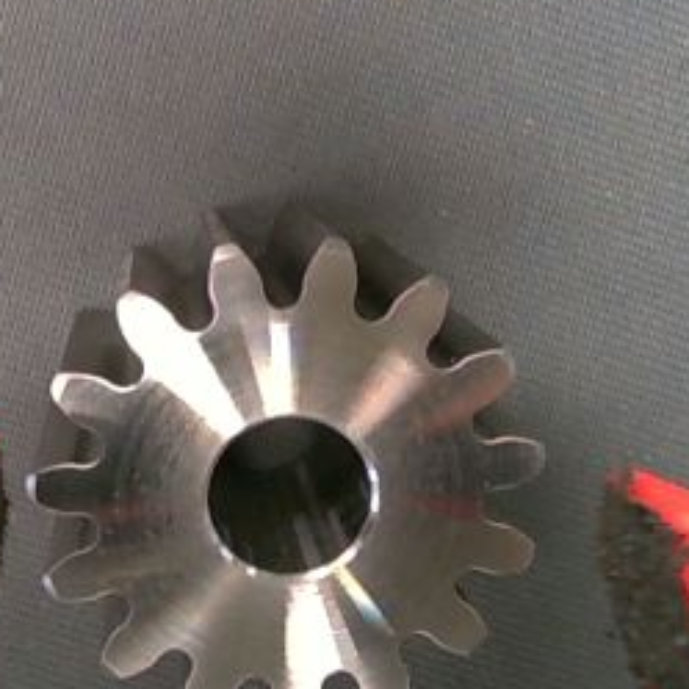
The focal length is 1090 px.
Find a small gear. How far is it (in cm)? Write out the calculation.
Position in the image: (236, 430)
Endpoints: (180, 652), (408, 282)
Apparent size = sqrt((408 - 180)^2 + (652 - 282)^2) = 435 px
Actual size: about 3.9 cm
Distance from the camera = focal length * actual size / apparent size = 1090 * 3.9 / 435 = 9.8 cm
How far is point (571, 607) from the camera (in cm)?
14.5
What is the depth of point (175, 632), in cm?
9.7
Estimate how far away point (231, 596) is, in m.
0.096
